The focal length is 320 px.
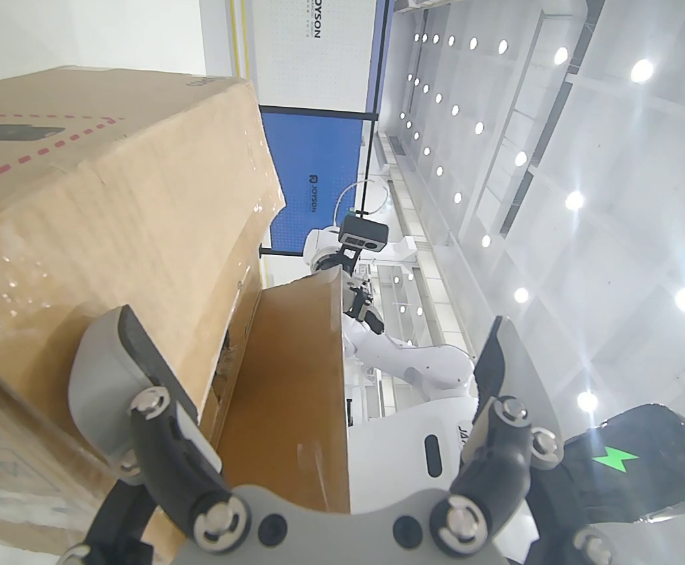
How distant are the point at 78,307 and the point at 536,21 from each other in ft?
23.986

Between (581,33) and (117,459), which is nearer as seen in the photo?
(117,459)

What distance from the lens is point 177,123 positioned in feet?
0.514

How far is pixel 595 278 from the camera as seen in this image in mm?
4303

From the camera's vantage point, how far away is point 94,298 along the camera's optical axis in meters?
0.098

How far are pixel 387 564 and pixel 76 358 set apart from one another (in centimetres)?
8.9

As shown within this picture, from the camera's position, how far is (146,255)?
128 mm

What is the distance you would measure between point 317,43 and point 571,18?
187.55 inches

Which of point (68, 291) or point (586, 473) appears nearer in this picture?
point (68, 291)

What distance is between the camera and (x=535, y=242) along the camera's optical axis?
530.0cm

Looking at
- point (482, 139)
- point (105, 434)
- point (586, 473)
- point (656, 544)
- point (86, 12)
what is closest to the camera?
point (105, 434)

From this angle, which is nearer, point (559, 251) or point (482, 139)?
point (559, 251)

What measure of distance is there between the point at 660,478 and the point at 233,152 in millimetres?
690

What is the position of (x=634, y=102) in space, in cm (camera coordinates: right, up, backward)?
(372.4, 231.5, -390.3)

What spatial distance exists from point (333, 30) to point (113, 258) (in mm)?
2898

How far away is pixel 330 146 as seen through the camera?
9.433ft

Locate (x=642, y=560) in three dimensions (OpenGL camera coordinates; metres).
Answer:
(3.442, -3.142, -2.977)

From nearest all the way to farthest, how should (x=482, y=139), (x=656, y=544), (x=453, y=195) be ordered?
(x=656, y=544), (x=482, y=139), (x=453, y=195)

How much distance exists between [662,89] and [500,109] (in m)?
2.624

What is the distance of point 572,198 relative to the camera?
4706 millimetres

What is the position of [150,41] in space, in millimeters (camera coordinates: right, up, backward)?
(-244, 308, -403)

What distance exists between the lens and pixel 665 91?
3.551m

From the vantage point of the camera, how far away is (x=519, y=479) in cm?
6.3
